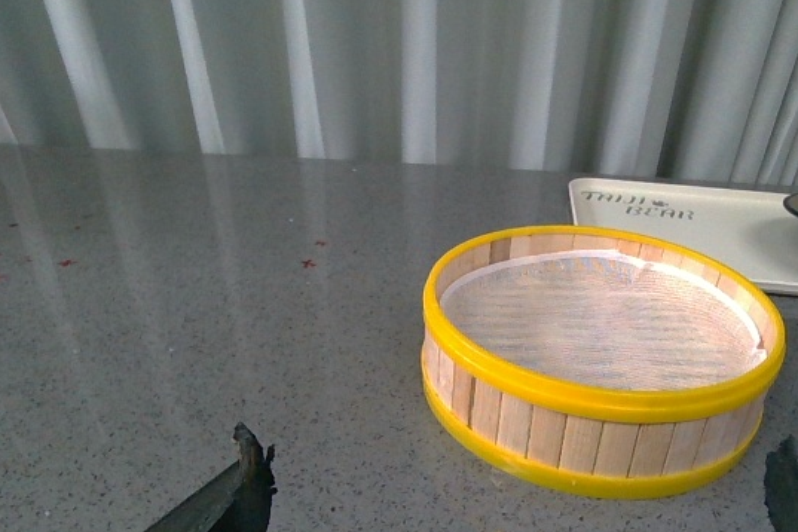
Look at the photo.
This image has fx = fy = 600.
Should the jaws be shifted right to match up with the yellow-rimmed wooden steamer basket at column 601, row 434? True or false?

True.

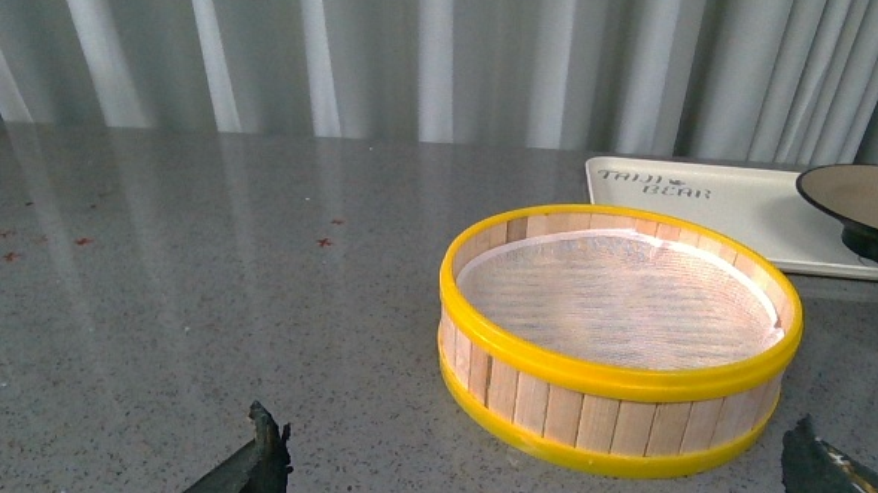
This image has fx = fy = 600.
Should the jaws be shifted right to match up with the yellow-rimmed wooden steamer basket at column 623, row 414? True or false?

True.

